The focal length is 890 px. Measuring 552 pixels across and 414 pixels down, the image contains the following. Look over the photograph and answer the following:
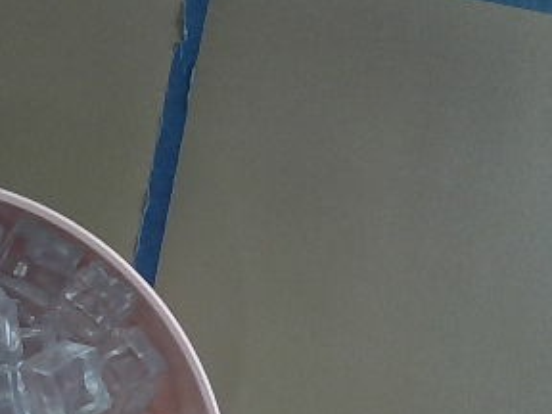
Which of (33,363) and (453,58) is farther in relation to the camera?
(453,58)

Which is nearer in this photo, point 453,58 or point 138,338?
point 138,338

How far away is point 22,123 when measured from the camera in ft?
1.169

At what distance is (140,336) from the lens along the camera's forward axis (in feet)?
0.993

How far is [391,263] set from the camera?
1.216 ft

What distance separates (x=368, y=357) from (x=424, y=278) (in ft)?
0.131

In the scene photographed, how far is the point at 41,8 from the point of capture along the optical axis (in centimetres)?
35.8

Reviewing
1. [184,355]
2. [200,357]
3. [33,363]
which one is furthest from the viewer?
[200,357]

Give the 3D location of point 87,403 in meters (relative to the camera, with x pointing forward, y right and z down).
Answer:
(0.304, -0.066, 0.069)

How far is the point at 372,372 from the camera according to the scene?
1.210ft

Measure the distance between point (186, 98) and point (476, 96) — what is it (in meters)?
0.119

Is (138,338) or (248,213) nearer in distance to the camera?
(138,338)

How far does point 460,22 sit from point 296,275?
0.404ft

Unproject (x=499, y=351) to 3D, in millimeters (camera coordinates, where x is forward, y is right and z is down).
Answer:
(374, 92, 60)

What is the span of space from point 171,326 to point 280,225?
0.114m

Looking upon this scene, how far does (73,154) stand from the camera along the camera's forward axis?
35.8 centimetres

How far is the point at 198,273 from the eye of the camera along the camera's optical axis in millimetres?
363

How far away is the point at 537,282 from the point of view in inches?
14.82

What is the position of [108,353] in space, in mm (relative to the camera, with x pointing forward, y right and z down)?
(304, -59, 51)

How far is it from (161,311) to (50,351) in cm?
6.2

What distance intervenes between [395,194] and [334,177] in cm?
2.6

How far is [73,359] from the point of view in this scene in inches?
11.81

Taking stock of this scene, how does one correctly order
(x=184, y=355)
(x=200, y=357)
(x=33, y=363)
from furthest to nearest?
1. (x=200, y=357)
2. (x=33, y=363)
3. (x=184, y=355)
